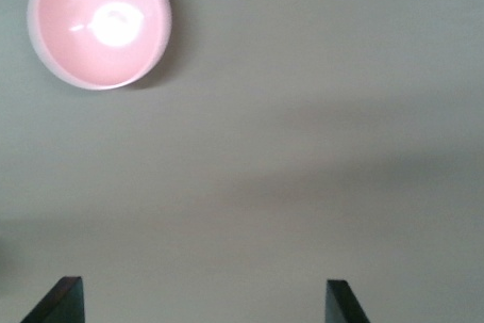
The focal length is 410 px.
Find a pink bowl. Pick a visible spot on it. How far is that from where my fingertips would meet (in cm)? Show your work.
Where the fingertips would meet: at (208, 289), depth ≈ 16.4 cm
Pink bowl: at (99, 14), depth ≈ 44.6 cm
Ahead = object depth - fingertip depth = 44.6 - 16.4 = 28.2 cm
Right of the fingertips ≈ -13.7 cm
Down from the fingertips ≈ -19.5 cm
Distance = √(ahead² + right² + down²) = √(28.2² + (-13.7)² + (-19.5)²) = 36.9 cm
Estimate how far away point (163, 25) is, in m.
0.417
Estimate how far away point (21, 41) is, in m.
0.465
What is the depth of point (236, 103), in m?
0.474
